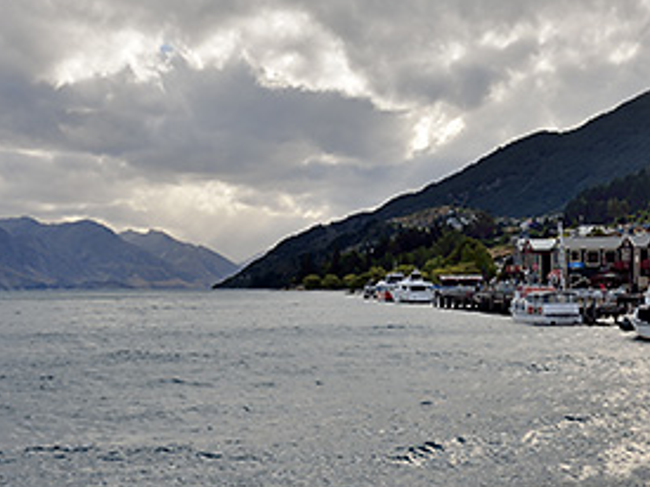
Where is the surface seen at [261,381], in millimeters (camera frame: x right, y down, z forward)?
(-3500, 7900, 50791)

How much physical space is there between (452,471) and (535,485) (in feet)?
9.49

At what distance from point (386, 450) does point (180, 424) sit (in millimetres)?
10630

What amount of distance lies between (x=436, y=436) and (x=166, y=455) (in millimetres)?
9251

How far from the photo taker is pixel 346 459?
2771 centimetres

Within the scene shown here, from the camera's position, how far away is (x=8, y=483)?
26.0 meters

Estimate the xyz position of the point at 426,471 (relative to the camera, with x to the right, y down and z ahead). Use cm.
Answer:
(299, 664, 2537)

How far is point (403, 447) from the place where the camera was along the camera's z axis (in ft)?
95.8

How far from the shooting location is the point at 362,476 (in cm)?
2521

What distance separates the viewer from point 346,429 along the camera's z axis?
3357 centimetres

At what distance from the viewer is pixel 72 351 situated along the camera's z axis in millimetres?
78972

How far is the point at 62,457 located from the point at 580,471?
16.6 m

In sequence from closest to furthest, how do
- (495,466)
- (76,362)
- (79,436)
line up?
(495,466) < (79,436) < (76,362)

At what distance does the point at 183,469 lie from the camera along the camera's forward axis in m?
27.1

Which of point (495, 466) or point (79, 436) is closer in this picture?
point (495, 466)

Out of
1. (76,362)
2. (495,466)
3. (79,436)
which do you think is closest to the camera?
(495,466)

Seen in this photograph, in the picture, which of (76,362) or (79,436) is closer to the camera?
(79,436)

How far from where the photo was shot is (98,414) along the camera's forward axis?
3960 centimetres

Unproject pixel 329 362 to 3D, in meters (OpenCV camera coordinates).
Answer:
(0.46, 8.33, 61.57)

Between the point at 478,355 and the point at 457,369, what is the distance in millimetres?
10132

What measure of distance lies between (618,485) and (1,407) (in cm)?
3023

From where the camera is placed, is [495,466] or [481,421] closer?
[495,466]

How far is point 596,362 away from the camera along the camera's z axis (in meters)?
56.1
